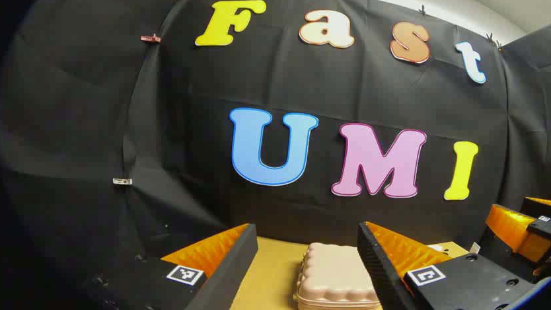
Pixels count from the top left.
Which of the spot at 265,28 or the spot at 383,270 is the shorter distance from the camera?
The spot at 383,270.
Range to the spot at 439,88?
67.8cm.
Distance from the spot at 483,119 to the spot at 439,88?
31.6cm.
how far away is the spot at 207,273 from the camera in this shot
8.5cm.
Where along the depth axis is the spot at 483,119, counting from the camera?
63.3cm.
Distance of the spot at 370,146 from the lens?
72.9cm.
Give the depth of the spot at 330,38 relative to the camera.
75.5cm.
